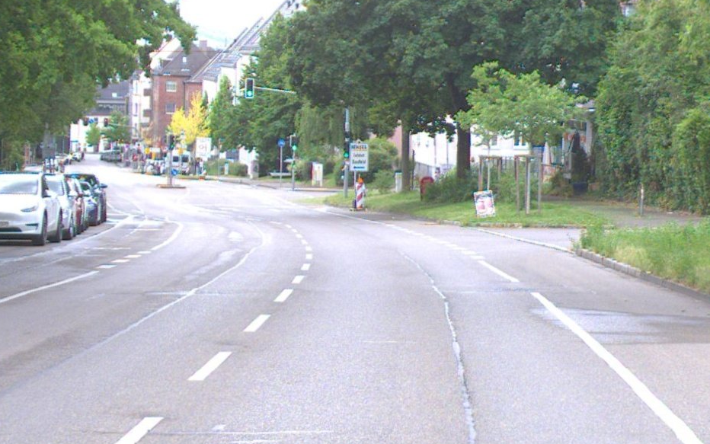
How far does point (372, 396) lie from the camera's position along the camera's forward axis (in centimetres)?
1840

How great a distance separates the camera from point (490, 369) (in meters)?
20.8

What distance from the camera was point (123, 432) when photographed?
15.7 meters

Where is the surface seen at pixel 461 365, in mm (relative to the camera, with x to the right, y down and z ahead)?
(870, 1171, 21432)

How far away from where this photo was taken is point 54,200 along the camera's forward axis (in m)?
57.1

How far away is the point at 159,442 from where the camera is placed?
49.8ft

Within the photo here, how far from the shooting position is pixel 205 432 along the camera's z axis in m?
15.8

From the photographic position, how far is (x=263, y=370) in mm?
20588

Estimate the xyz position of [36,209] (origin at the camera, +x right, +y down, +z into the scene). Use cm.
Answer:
(-687, -28, 5675)

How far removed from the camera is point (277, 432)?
1589 cm

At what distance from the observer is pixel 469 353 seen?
22.8 metres
